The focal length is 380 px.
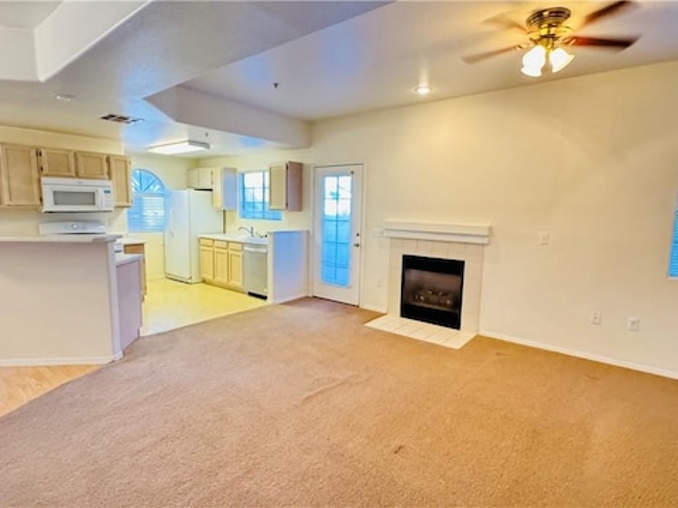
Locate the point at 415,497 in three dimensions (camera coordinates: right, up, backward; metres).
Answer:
(0.38, -1.21, -1.89)

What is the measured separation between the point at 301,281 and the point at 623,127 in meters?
4.27

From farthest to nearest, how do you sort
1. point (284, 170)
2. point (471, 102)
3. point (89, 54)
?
point (284, 170)
point (471, 102)
point (89, 54)

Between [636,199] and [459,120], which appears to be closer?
[636,199]

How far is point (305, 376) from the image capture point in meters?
3.20

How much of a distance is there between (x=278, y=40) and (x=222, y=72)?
1.62 metres

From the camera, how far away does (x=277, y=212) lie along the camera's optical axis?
6.39 metres

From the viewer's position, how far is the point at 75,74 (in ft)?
8.71

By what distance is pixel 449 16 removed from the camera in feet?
7.86

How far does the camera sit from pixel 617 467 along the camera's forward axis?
83.8 inches

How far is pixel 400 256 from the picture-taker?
480 centimetres

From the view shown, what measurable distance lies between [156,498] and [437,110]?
427 centimetres

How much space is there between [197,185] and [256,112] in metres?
3.04

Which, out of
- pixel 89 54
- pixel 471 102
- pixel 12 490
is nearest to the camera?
pixel 12 490

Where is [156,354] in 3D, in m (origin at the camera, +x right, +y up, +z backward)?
(-1.70, -0.94, -3.56)

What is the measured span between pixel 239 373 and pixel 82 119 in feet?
10.6

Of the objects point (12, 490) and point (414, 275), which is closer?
point (12, 490)

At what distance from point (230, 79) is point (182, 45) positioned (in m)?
1.60

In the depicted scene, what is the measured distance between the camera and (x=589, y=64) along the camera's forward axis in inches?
125

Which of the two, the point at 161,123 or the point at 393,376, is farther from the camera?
the point at 161,123

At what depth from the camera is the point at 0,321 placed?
126 inches

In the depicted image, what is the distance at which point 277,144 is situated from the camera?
531 cm

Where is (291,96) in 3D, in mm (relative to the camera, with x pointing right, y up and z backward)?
(-519, 1738, -4212)
